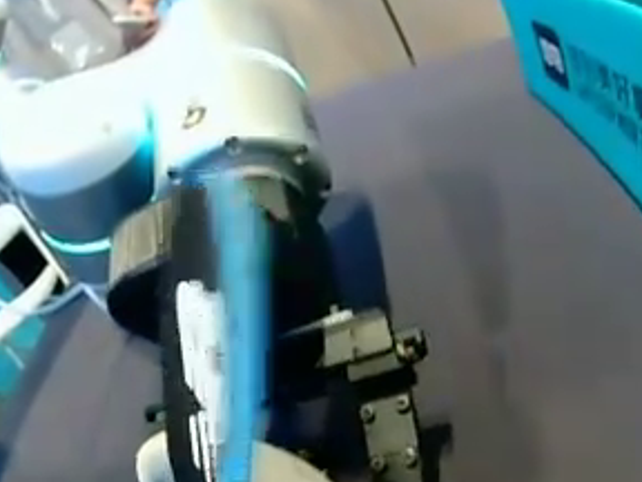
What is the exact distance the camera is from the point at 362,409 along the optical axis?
170 mm

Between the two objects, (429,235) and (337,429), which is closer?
(337,429)

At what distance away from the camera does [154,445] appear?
12.2 cm

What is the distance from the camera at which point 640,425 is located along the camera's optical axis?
17.4 cm

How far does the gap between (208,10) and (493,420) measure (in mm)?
304

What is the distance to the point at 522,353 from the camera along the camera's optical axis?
235 mm

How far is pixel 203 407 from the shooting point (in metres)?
0.122

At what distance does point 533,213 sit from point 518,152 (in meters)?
0.092

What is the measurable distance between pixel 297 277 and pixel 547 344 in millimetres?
146

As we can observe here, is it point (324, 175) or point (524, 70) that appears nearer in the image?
point (324, 175)

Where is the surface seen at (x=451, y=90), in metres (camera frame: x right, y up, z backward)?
(0.163, 0.191, -0.549)

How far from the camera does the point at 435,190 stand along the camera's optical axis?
15.36 inches

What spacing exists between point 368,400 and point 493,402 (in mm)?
87

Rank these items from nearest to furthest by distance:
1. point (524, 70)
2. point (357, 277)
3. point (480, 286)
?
1. point (480, 286)
2. point (357, 277)
3. point (524, 70)

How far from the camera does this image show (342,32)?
165.2 cm

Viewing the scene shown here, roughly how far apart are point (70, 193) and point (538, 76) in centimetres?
42.9

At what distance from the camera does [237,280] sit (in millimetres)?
94

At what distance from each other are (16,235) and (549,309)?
2.486 metres

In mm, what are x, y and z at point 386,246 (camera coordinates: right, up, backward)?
(50, -3, -357)

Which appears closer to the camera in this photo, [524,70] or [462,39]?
[524,70]

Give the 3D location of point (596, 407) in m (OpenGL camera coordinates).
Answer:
(0.139, -0.069, -0.192)

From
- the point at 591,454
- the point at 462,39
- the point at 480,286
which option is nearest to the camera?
the point at 591,454

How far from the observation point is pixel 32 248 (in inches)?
84.01
